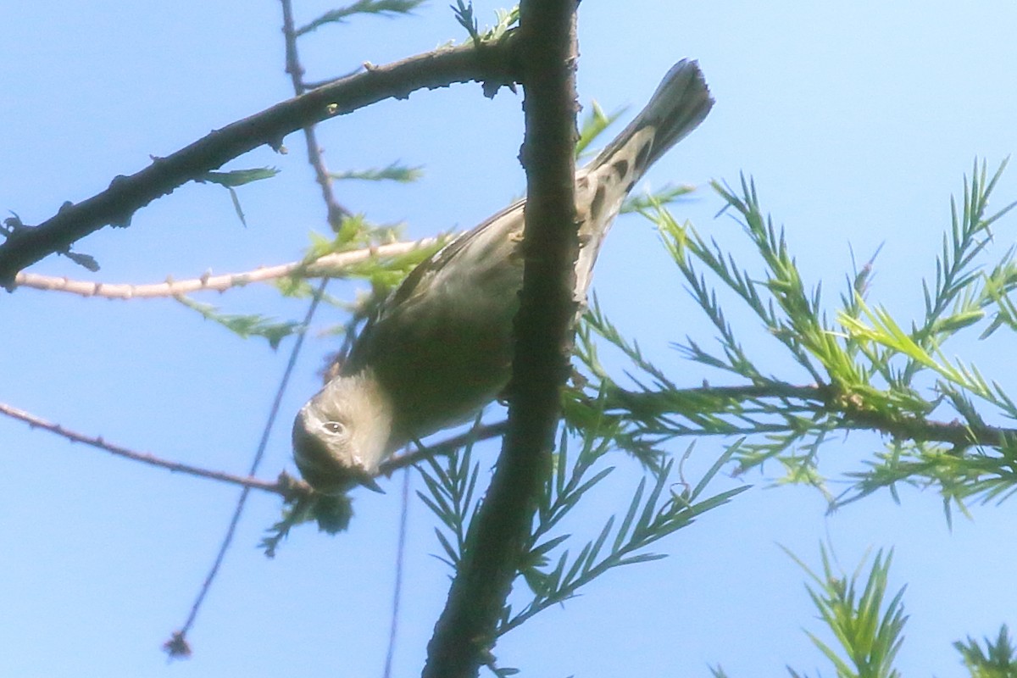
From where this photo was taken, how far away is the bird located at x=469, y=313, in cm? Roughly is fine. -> 32 centimetres.
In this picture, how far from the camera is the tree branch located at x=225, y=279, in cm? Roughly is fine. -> 30 centimetres.
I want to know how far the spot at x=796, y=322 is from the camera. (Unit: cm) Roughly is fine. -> 24 centimetres.
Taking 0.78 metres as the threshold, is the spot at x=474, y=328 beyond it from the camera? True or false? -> False.
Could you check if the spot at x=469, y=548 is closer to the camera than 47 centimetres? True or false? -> True.
